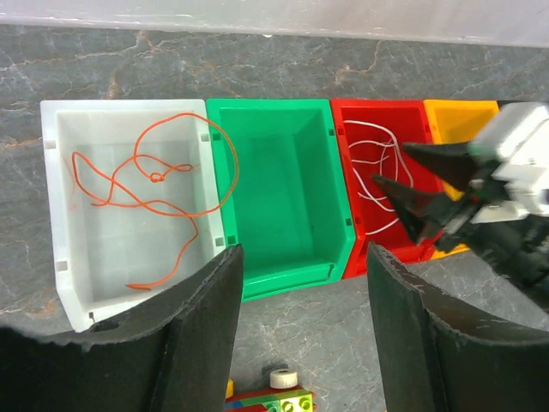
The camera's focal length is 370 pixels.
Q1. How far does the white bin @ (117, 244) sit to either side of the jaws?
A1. 17.5 centimetres left.

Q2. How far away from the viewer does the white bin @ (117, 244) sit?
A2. Roughly 34.1 centimetres.

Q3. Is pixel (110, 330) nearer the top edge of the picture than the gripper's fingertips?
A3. No.

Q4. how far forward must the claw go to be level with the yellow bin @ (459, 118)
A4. Roughly 29.8 centimetres.

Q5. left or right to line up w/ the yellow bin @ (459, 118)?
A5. Right.

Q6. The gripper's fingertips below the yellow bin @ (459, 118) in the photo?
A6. Yes.

